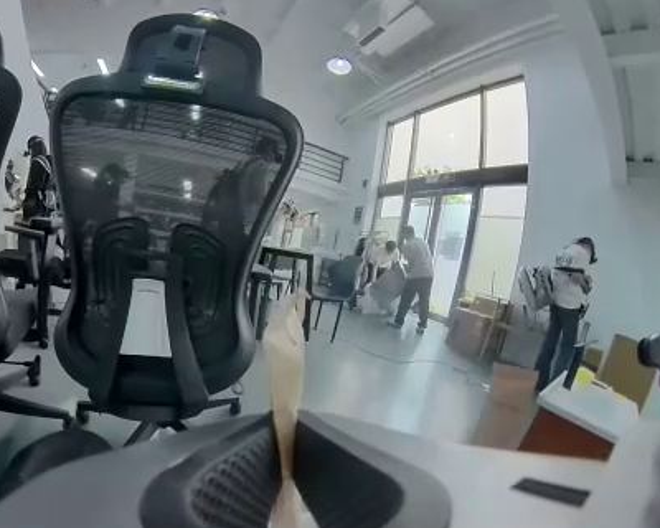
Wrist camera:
I need to know which of the point at [136, 76] and the point at [396, 339] is farther from the camera. Tell me briefly.
The more distant is the point at [396, 339].
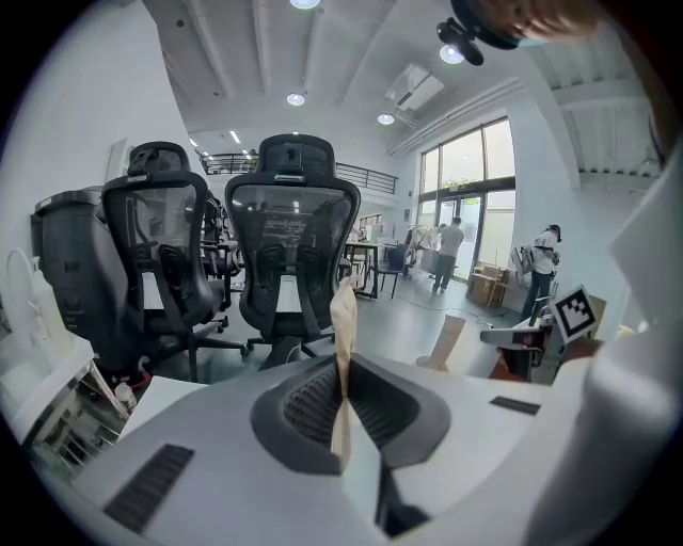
I need to know which of the point at [226, 307] and the point at [345, 389] is farther from the camera. Tell me briefly.
The more distant is the point at [226, 307].
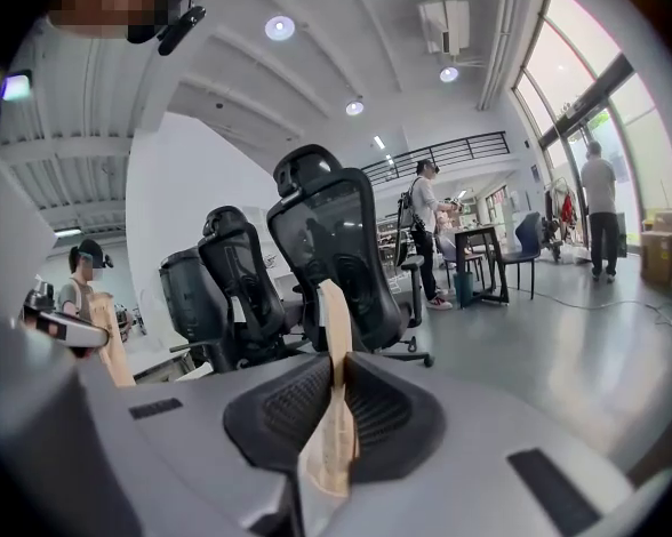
I need to know which of the point at [484, 168] and the point at [489, 358] is farther from the camera. Tell me briefly.
The more distant is the point at [484, 168].
